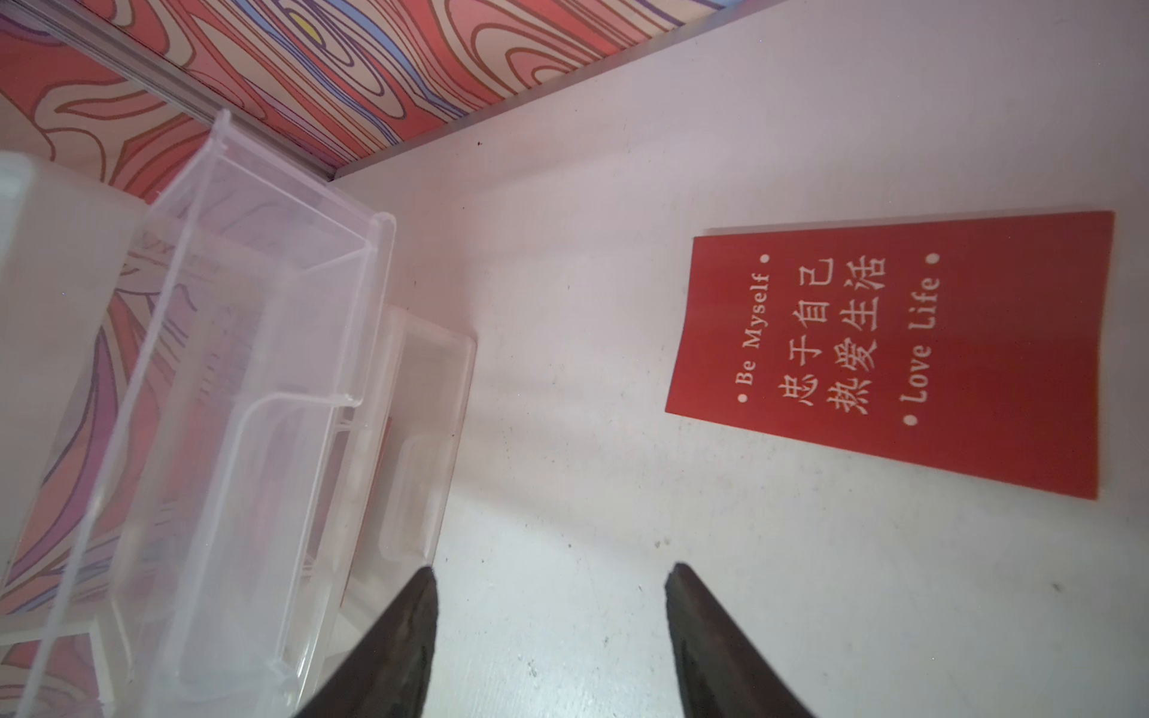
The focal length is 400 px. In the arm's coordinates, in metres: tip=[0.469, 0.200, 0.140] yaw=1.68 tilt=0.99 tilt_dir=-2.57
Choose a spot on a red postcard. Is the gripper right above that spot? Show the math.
Red postcard: pixel (907, 342)
Going straight down, the gripper lands at: (707, 561)
Gap right in the picture ≈ 0.095 m
Gap up in the picture ≈ 0.082 m
Picture right, in the arm's axes = (cos(yaw), sin(yaw)) = (cos(1.68), sin(1.68)) = (-0.109, 0.994)
Picture up, in the arm's axes = (-sin(yaw), cos(yaw)) = (-0.994, -0.109)
Move = gap right × picture right + gap up × picture up = 0.095 × (-0.109, 0.994) + 0.082 × (-0.994, -0.109) = (-0.092, 0.085) m
New position = tip + move = (0.469, 0.200) + (-0.092, 0.085) = (0.377, 0.285) m
Distance to move = √((-0.092)² + 0.085²) = 0.125 m
Lined up (within 0.02 m)? 0.125 ≥ 0.02, so no
